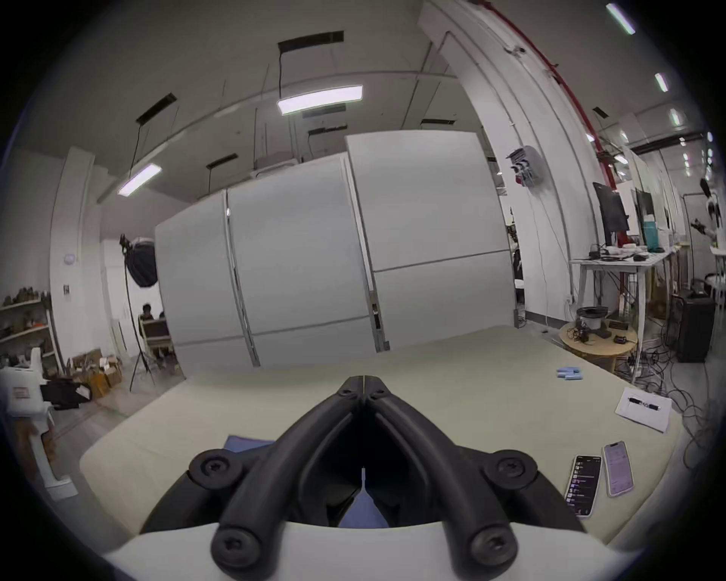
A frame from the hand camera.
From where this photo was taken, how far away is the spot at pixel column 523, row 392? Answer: 0.499 m.
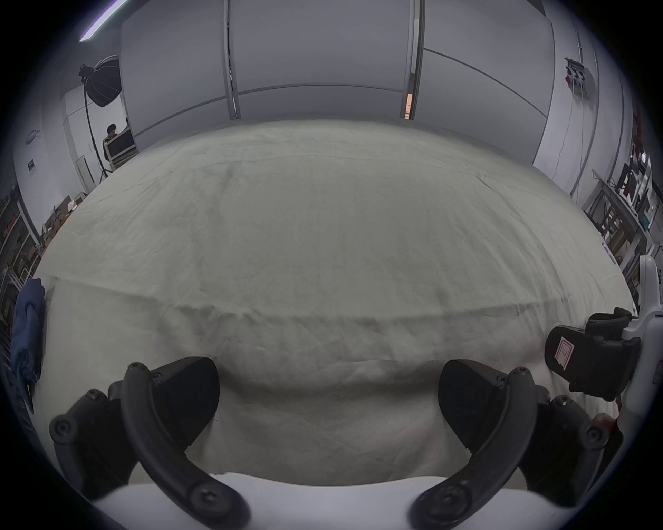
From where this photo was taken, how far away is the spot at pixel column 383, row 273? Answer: 0.101 m.
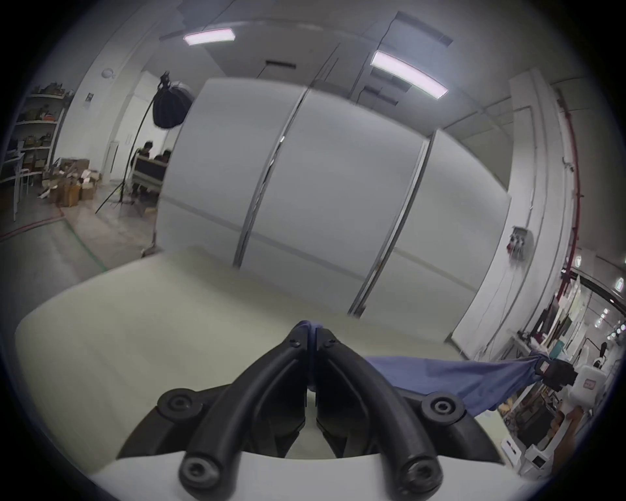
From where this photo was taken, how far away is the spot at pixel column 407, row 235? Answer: 1.247 m.
